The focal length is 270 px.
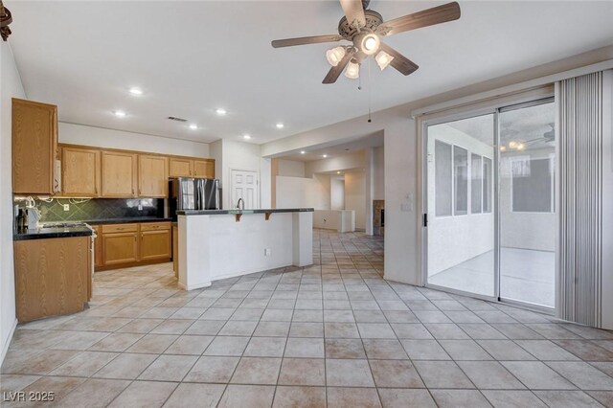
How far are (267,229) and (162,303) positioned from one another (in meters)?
2.05

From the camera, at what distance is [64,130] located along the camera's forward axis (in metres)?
5.04

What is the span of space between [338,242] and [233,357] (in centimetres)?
620

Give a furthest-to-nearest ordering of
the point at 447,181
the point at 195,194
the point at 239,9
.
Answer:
1. the point at 195,194
2. the point at 447,181
3. the point at 239,9

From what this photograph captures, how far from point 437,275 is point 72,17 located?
5.17 m

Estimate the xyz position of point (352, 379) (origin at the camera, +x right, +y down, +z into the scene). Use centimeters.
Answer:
(32, 123, 190)

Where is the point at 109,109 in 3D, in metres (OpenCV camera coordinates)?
(-3.16, -1.51, 4.37)

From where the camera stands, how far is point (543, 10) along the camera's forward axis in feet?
6.99

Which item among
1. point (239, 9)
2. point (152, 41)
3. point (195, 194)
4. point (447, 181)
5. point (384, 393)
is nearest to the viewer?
point (384, 393)

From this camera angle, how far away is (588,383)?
6.12 ft

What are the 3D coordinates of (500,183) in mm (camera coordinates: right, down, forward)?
(2460, -261, 3457)

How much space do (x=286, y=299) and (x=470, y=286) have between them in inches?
104

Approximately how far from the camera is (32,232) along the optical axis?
9.91 feet

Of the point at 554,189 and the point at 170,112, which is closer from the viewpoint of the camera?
the point at 554,189

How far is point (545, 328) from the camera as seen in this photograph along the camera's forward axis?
268 cm

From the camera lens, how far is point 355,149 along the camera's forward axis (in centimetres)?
922

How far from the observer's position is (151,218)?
564 centimetres

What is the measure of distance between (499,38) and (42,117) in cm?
463

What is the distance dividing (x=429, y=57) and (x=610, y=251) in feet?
8.52

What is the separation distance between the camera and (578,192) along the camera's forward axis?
2.78 meters

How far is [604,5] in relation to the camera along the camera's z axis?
6.86 feet

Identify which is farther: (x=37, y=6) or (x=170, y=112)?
(x=170, y=112)

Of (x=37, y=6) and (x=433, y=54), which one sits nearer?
(x=37, y=6)
